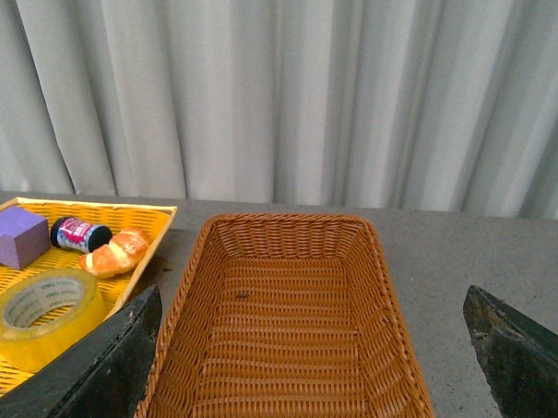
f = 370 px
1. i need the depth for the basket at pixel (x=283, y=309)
Somewhere near 459 millimeters.
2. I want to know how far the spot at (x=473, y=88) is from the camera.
Around 588 millimeters.
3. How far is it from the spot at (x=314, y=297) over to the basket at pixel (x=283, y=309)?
roughly 45 millimeters
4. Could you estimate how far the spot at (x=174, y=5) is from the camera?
Looks like 571 millimeters.
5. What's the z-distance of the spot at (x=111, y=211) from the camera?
Approximately 580 millimeters.
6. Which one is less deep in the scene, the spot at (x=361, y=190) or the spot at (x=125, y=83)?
The spot at (x=125, y=83) is nearer.
